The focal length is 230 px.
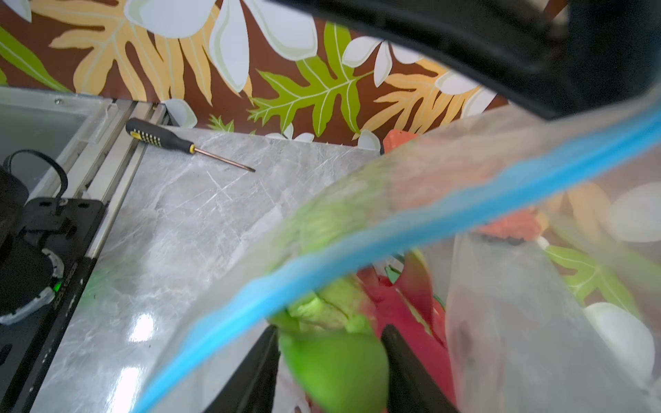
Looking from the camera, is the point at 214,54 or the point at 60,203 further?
the point at 214,54

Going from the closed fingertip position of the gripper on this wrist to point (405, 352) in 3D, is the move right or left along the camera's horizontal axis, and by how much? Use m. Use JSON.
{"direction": "right", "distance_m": 0.025}

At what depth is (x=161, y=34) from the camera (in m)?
0.335

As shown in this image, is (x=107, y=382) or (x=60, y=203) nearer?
(x=107, y=382)

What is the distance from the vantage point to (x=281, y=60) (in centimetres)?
38.6

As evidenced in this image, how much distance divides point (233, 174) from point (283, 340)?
33.3cm

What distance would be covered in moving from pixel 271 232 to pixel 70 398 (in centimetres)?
22.6

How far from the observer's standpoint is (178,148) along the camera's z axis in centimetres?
36.3

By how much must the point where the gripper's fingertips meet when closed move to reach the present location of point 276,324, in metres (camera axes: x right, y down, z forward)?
(-0.021, -0.008, -0.006)

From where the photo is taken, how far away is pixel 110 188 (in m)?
0.308

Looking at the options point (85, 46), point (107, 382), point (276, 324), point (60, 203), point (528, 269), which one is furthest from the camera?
point (528, 269)

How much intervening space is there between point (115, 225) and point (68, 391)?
15.7 centimetres

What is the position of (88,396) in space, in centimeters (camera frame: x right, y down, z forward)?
(-20.9, 15.4, 20.0)

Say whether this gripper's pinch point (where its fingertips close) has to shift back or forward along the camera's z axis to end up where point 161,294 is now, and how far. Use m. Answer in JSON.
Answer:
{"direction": "forward", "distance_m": 0.161}

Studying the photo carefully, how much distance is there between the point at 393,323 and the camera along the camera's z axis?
137 millimetres

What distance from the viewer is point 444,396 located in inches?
2.41

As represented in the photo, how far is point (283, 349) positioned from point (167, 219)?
29.7 cm

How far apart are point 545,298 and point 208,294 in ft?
1.708

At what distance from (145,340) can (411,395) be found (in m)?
0.276

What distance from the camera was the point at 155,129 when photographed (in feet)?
1.146

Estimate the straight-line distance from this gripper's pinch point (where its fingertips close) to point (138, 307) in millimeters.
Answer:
256

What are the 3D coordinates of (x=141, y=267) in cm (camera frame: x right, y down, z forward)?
(-21.6, 6.6, 26.6)

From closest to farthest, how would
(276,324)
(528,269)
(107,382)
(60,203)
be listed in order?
(276,324), (107,382), (60,203), (528,269)

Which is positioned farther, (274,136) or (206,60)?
(274,136)

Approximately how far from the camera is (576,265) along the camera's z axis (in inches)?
17.22

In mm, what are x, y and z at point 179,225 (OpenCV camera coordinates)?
(-197, 24, 304)

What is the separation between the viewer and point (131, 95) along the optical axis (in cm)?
39.5
